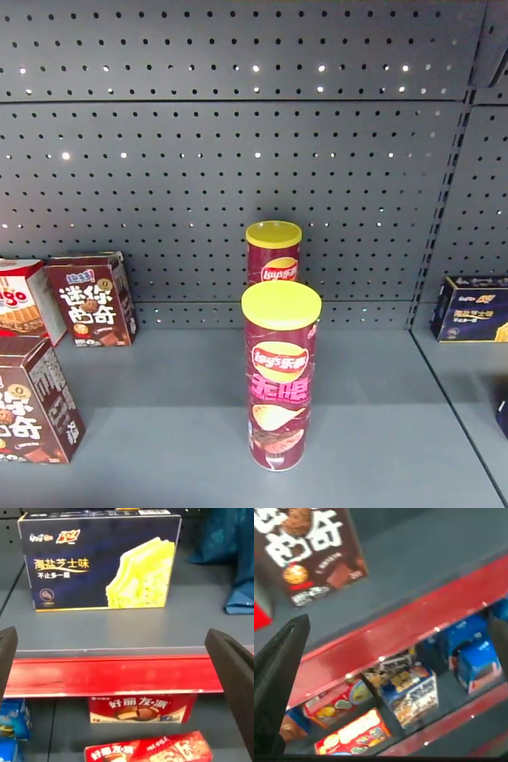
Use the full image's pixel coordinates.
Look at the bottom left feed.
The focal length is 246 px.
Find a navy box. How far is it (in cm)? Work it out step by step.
Position in the image: (101, 558)
Opposite edges: (25, 562), (174, 557)
Size in pixels = sqrt((174 - 25)^2 + (562 - 557)^2) = 149 px
Physical size ≈ 17.8 cm
Distance from the camera = focal length * physical size / size in pixels = 246 * 17.8 / 149 = 29.4 cm
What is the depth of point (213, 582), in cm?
37.7
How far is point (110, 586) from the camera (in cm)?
31.6
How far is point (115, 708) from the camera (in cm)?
61.8
